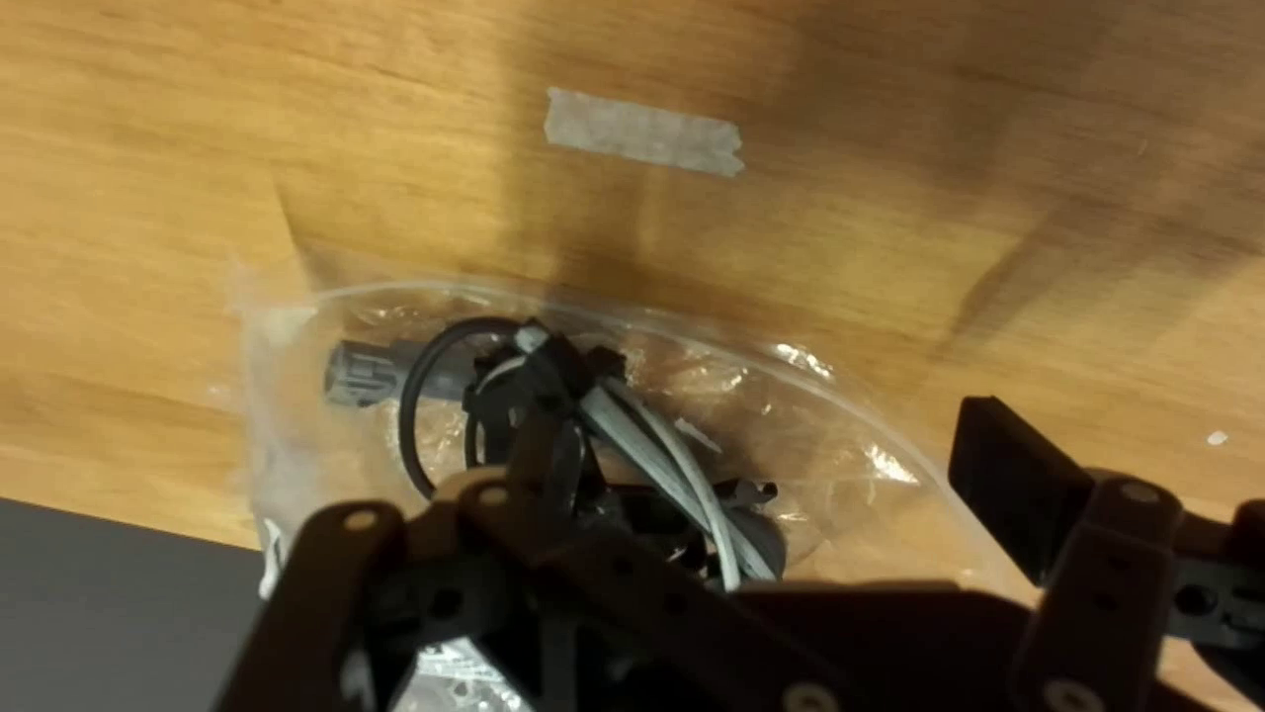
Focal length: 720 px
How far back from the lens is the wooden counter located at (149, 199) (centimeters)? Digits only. 18.3
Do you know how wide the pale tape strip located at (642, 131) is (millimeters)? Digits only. 12
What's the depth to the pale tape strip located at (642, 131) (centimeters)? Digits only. 14.5
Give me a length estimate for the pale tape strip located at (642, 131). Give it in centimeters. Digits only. 3.9
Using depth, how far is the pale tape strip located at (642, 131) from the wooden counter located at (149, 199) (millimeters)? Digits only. 130
